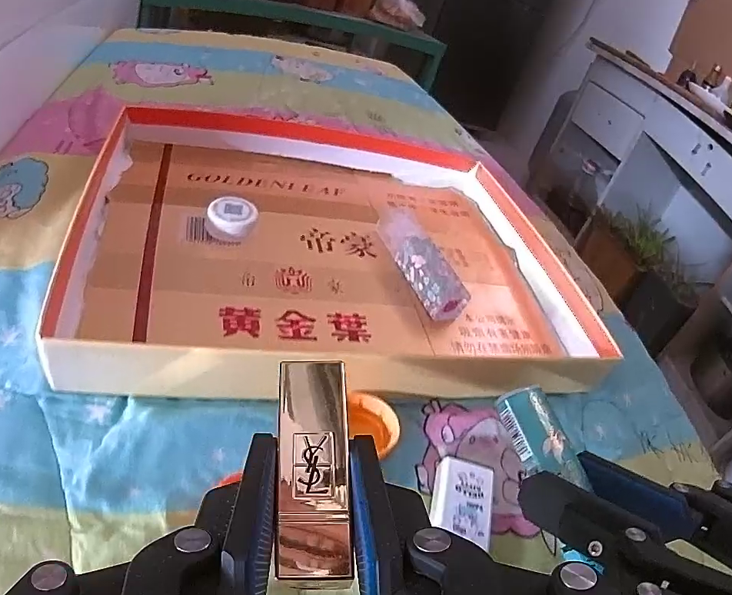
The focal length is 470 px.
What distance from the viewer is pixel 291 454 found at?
110 millimetres

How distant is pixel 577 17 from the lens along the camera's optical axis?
1.977 meters

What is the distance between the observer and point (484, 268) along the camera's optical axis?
1.073ft

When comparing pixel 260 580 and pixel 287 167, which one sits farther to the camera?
pixel 287 167

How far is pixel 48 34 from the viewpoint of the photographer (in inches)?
12.83

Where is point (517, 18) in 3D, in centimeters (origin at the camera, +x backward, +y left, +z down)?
(-200.4, -79.1, -139.5)

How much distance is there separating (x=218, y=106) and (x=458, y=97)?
213.0 centimetres

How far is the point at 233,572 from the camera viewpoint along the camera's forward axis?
6.9 centimetres

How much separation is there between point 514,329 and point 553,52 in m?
2.463

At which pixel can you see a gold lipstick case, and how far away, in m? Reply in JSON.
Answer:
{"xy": [313, 468], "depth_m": 0.108}

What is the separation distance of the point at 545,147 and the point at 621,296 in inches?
31.99

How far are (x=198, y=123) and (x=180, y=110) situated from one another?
18mm

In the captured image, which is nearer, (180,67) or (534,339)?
(534,339)

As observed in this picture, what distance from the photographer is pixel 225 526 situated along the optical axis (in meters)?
0.080

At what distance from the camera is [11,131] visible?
0.946ft

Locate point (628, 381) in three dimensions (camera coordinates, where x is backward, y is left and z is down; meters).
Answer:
(-0.300, -0.190, 0.057)

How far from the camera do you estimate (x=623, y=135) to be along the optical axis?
1312 millimetres
